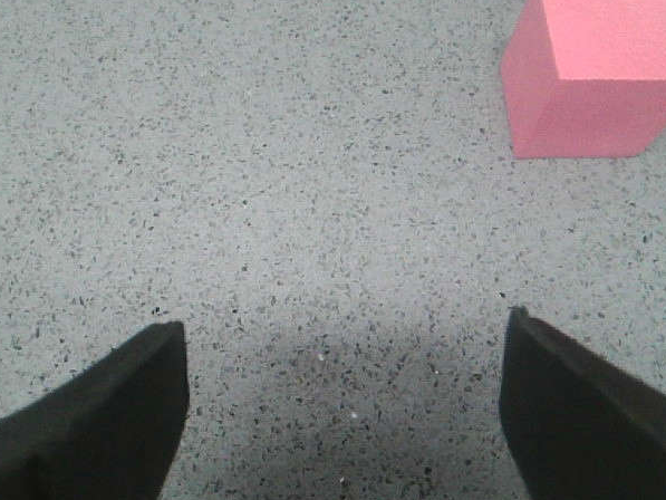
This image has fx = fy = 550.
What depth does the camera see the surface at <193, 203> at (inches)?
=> 10.0 inches
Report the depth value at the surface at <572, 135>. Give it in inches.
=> 9.6 inches
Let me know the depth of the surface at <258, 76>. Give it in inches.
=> 11.1 inches
